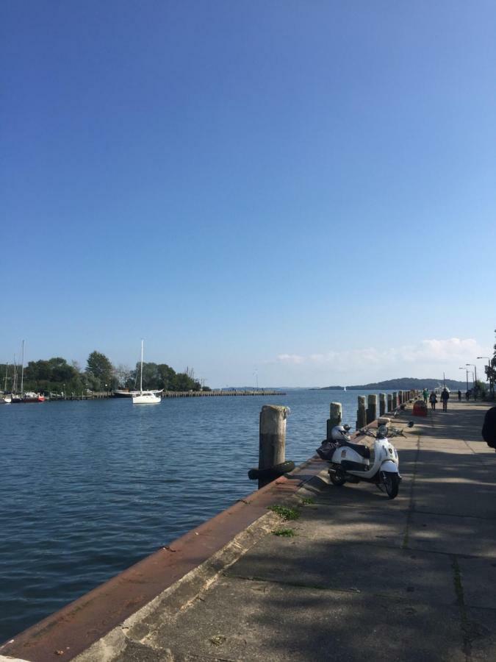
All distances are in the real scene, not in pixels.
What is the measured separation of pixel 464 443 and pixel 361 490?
8.66m

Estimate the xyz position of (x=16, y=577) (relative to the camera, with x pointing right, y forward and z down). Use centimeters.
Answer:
(-370, 861, 394)

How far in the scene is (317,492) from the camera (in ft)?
28.7

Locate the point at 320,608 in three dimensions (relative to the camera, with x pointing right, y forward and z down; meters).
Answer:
(0.55, 4.14, 2.13)

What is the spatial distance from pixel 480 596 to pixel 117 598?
2939 millimetres

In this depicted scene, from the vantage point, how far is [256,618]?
3.95 metres

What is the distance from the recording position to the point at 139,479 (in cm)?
1742

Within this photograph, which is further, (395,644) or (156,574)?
(156,574)

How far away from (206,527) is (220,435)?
88.5 ft

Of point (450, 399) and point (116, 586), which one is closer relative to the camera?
point (116, 586)

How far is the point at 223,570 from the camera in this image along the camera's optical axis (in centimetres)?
498

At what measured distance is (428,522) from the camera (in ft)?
22.8

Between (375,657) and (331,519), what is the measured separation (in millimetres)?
3674

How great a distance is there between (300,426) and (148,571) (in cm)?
3353

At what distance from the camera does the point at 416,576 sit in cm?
493

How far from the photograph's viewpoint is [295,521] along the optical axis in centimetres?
691

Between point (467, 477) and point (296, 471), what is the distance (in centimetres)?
334

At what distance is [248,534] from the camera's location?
6016 mm

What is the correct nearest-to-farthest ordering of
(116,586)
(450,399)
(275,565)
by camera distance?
(116,586)
(275,565)
(450,399)

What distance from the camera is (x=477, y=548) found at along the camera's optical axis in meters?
5.86

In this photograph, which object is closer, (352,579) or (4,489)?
(352,579)

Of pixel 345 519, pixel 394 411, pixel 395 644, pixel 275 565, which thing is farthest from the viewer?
pixel 394 411

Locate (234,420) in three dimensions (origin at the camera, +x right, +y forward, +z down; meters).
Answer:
(-1.29, 52.34, 8.68)
